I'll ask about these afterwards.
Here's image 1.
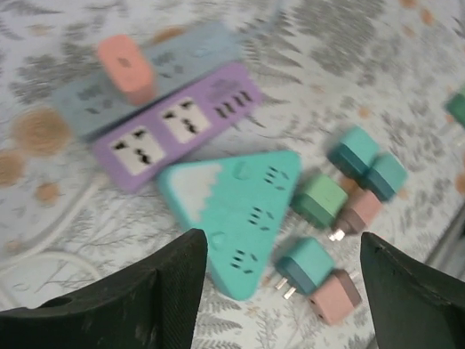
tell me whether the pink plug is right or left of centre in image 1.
right
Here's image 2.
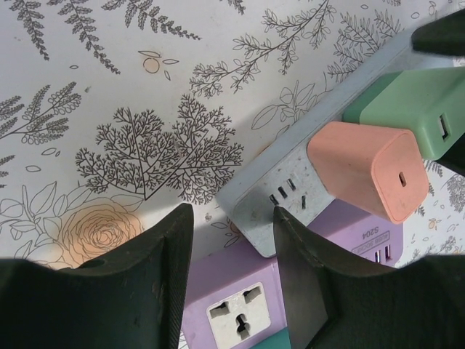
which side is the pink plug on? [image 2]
right
